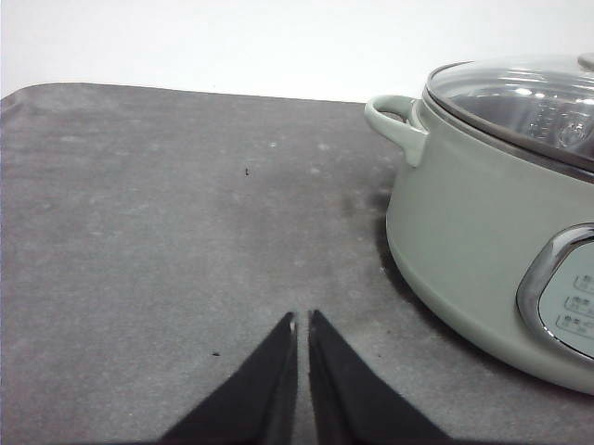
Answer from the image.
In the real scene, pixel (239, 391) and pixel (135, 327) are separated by 214mm, point to point.
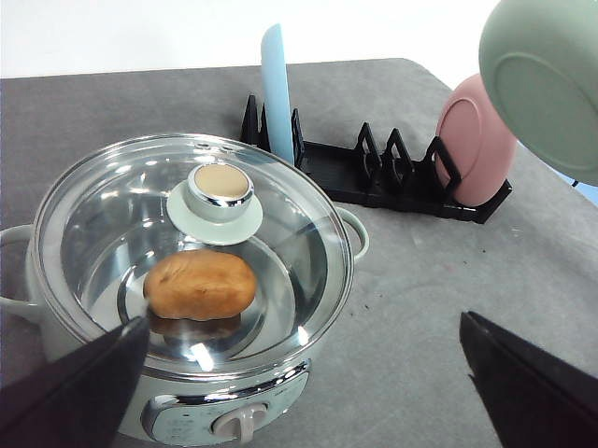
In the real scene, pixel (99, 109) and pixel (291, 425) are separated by 510mm, point to point.
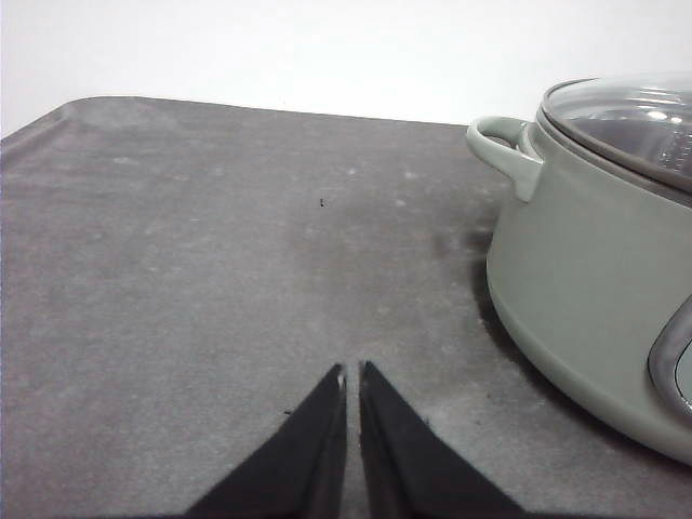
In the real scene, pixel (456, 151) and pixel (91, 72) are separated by 505mm, point to point.
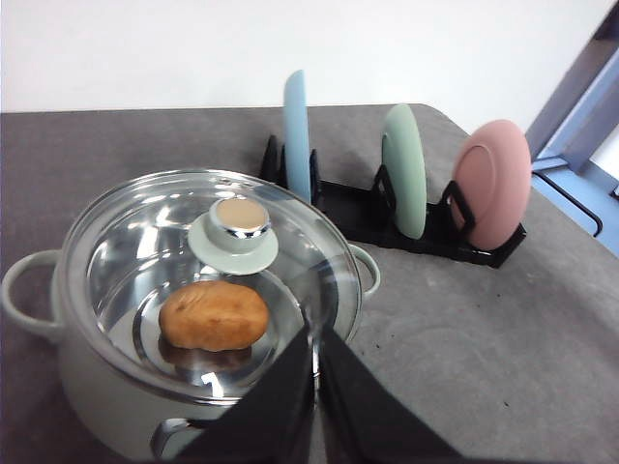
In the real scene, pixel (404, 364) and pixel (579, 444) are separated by 224mm, point to point.
